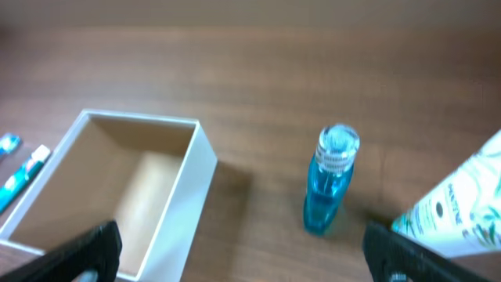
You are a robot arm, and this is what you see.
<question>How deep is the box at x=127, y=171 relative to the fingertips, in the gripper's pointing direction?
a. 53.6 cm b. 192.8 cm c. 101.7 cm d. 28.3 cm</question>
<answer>d</answer>
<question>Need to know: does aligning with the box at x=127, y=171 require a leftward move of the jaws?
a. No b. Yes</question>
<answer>b</answer>
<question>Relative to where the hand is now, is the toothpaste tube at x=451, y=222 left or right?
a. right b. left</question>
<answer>a</answer>
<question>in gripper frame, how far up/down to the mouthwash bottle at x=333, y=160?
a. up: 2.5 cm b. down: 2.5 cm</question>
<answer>b</answer>
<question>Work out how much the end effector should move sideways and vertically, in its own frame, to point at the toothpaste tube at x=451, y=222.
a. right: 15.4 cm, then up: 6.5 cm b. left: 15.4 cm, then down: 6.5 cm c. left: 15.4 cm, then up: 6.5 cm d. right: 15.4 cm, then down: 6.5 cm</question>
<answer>d</answer>
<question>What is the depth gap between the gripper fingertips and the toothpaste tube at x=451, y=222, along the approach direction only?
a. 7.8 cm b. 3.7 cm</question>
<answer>a</answer>
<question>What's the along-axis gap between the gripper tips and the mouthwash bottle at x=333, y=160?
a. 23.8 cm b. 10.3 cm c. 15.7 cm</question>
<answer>b</answer>
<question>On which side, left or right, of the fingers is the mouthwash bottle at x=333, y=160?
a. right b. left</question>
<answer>a</answer>
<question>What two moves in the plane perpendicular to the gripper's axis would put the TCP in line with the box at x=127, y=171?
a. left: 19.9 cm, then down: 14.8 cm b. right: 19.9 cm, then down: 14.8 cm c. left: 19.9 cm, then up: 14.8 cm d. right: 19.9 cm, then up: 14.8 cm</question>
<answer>a</answer>
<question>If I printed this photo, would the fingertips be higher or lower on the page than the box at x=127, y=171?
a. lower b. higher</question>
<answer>a</answer>
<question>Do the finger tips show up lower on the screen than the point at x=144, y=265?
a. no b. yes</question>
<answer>a</answer>
